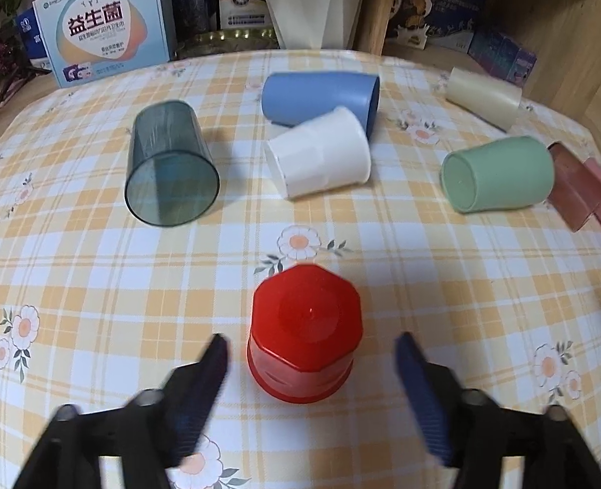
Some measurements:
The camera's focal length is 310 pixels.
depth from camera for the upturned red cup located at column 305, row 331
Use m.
0.118 meters

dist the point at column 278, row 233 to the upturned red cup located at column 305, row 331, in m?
0.119 meters

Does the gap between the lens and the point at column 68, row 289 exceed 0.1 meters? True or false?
true

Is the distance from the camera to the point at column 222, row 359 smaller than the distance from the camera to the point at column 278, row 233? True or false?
true

